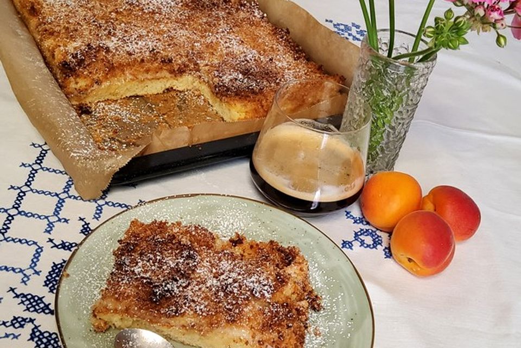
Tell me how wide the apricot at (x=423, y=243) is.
4.5 cm.
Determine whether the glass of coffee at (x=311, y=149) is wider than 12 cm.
No.
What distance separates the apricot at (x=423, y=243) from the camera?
64.7 cm.
